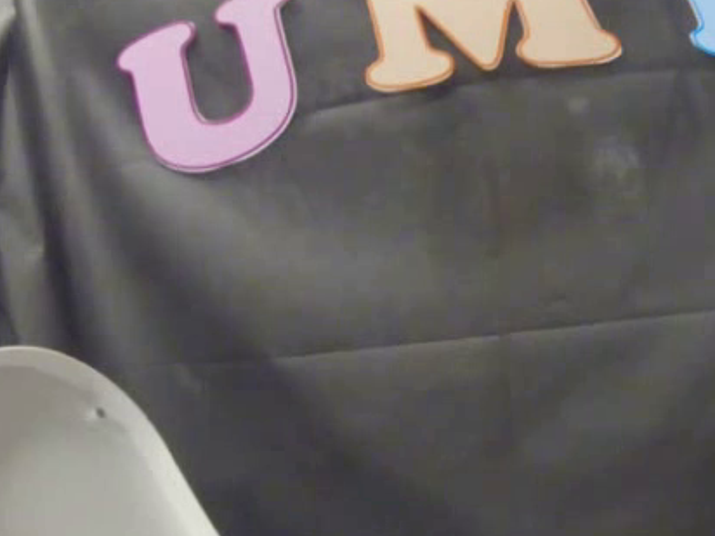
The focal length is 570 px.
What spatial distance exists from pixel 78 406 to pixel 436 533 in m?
0.528

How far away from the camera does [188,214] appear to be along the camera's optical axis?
85.1 cm

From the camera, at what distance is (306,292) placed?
31.34 inches

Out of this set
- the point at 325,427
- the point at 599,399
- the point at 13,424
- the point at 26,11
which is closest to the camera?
the point at 13,424

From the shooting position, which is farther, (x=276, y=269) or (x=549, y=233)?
(x=276, y=269)

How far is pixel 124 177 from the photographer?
87.9 centimetres

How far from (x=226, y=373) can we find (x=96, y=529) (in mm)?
383

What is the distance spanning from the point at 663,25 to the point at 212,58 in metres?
0.696

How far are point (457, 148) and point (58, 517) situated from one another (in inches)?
27.27

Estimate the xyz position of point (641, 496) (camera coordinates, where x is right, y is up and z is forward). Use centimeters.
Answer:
(38.6, -33.9, 63.9)

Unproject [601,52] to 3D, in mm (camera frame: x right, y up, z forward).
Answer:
(338, 375, 721)

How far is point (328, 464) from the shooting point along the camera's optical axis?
2.521 ft

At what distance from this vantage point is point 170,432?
0.834 m

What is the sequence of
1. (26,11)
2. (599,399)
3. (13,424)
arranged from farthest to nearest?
(26,11)
(599,399)
(13,424)

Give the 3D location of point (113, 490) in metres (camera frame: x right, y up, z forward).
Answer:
(-0.255, -0.248, 0.502)

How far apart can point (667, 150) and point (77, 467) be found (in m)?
0.838

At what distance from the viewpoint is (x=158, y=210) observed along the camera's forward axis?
2.828ft

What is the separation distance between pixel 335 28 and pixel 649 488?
0.879 metres

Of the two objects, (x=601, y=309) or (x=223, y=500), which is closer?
(x=601, y=309)

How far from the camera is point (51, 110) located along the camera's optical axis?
2.892 ft

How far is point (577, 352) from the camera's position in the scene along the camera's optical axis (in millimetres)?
691

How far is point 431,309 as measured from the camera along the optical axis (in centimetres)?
75.0

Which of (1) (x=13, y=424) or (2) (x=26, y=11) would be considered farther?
(2) (x=26, y=11)
